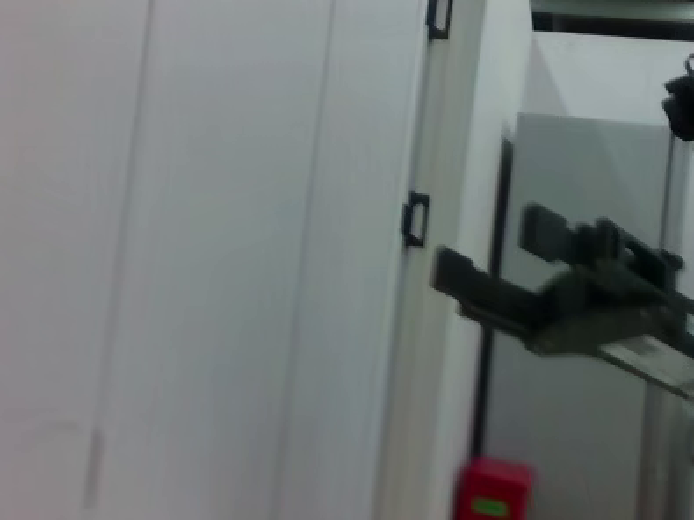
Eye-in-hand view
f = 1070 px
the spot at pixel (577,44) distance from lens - 236 cm
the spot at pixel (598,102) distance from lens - 234 cm
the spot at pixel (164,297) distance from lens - 61 cm
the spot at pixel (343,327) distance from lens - 99 cm
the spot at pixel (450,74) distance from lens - 148 cm
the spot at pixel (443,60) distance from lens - 148 cm
